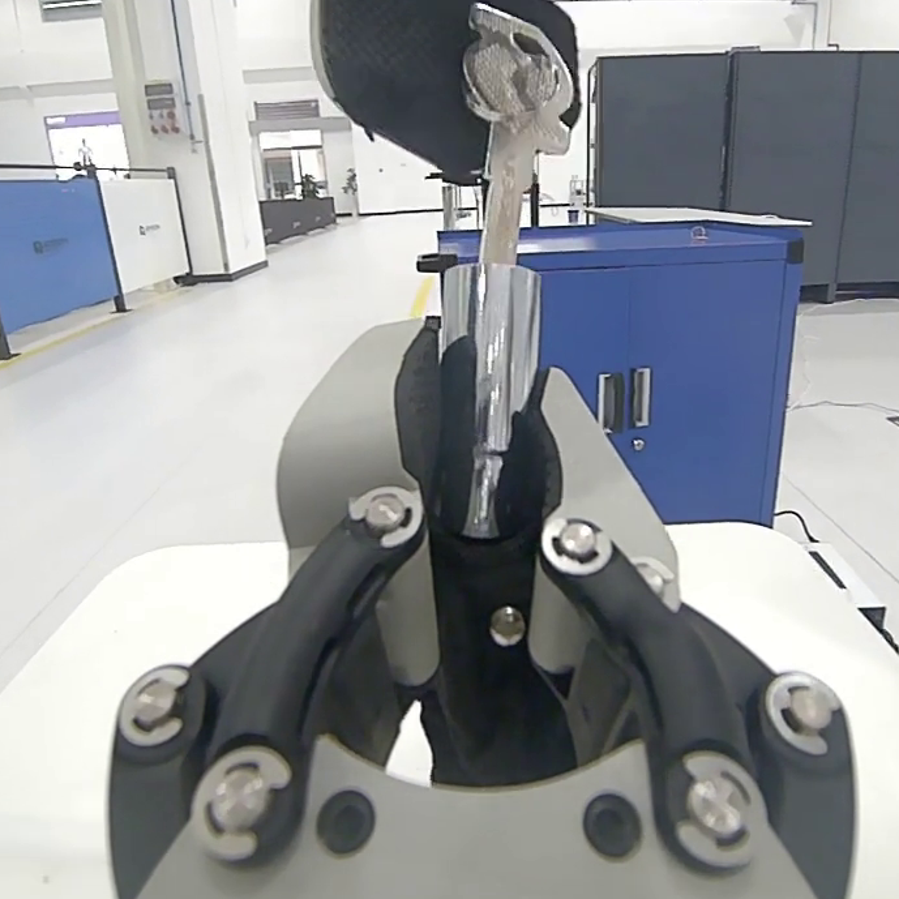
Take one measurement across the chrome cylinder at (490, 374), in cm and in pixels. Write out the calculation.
Real size ≈ 4.9 cm
Edge pixels: (490, 264), (490, 538)
Size in pixels = 538 - 264 = 274 px
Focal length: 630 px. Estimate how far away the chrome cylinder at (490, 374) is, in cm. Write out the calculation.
Distance from the camera = focal length * real size / size in pixels = 630 * 4.9 / 274 = 11.3 cm
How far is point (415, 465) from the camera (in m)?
0.10
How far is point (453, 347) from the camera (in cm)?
11.5
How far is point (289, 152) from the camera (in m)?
7.00
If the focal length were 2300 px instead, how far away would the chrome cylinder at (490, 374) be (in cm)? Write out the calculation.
Distance from the camera = focal length * real size / size in pixels = 2300 * 4.9 / 274 = 41.1 cm
